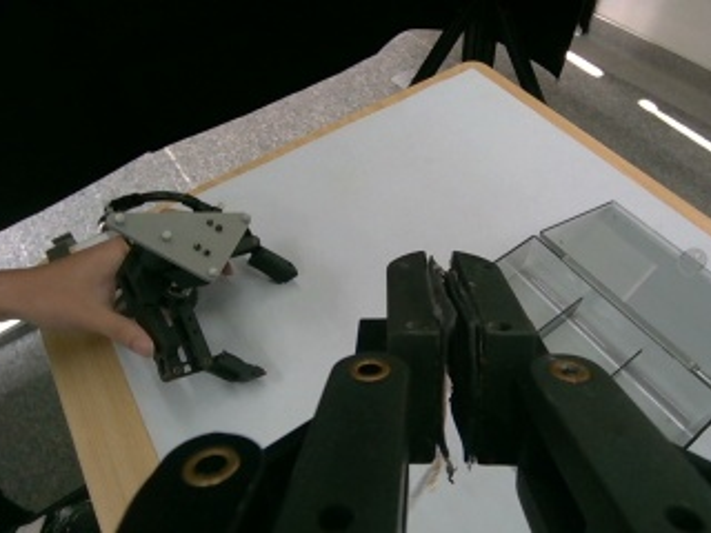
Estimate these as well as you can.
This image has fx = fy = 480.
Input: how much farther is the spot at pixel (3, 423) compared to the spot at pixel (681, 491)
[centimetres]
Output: 105.2
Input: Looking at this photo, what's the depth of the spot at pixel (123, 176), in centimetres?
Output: 153.7
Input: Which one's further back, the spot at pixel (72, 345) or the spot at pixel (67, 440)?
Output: spot at pixel (67, 440)
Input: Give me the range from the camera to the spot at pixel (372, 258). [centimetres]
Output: 45.2
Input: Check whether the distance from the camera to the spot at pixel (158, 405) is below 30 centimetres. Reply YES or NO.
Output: NO
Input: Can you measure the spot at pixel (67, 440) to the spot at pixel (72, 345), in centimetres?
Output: 76.7
